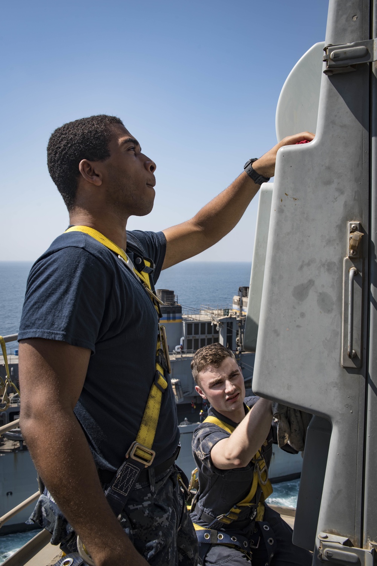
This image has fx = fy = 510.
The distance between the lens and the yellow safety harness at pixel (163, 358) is 132.1 centimetres.
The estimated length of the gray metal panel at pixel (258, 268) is 44.3 centimetres.
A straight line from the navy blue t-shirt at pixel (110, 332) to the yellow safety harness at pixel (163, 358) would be 22.7 centimetres long.
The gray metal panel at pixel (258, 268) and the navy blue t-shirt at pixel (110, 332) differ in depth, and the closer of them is the navy blue t-shirt.
